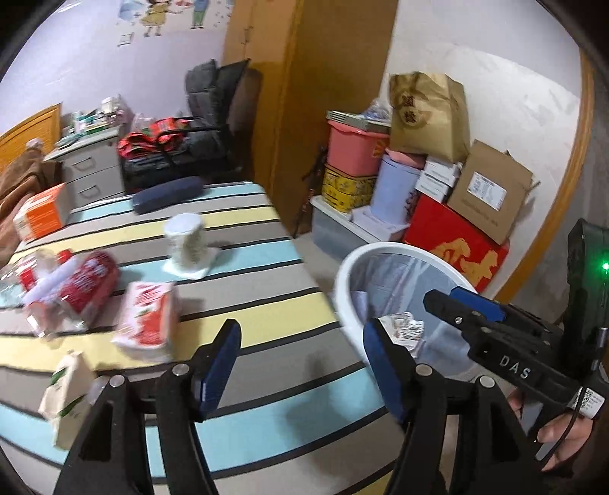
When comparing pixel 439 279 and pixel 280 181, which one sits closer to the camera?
pixel 439 279

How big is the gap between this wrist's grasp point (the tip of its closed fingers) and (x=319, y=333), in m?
0.10

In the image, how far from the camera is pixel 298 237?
1211 millimetres

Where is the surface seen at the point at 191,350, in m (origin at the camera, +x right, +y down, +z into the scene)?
(-0.100, 0.081, 0.188)

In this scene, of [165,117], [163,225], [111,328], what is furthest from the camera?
[165,117]

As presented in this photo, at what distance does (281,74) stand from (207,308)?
0.83 metres

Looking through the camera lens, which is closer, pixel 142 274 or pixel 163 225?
pixel 142 274

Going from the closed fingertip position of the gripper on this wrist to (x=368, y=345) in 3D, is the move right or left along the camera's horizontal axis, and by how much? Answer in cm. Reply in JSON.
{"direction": "right", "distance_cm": 3.3}

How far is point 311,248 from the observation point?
3.808 ft

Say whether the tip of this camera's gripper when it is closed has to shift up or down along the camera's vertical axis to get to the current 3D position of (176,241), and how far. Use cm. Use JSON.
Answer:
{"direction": "up", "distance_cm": 5.7}

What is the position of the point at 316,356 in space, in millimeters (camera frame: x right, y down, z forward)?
(14, 88, 207)

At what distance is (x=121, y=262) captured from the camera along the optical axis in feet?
0.81

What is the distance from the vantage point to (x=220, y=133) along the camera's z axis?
780mm

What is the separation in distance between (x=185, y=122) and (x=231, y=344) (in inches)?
41.53

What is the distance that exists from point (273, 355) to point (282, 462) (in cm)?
9.9

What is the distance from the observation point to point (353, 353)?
213mm

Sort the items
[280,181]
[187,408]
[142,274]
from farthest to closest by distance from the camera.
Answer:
[280,181], [142,274], [187,408]

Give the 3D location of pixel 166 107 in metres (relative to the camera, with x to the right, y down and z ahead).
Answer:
(-0.812, -0.939, 1.017)

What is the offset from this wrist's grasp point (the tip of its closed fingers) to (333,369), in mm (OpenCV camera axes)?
(30, 63, 68)

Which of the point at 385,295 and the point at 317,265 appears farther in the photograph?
the point at 317,265

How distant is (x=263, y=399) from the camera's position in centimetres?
16.8

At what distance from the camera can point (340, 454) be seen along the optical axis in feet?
0.45

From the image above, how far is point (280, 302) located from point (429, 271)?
26.2 cm

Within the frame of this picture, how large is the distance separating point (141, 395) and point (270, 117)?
37.08 inches

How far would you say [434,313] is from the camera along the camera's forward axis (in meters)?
0.15

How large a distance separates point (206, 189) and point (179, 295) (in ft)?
0.89

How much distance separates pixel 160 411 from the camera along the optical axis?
0.05 m
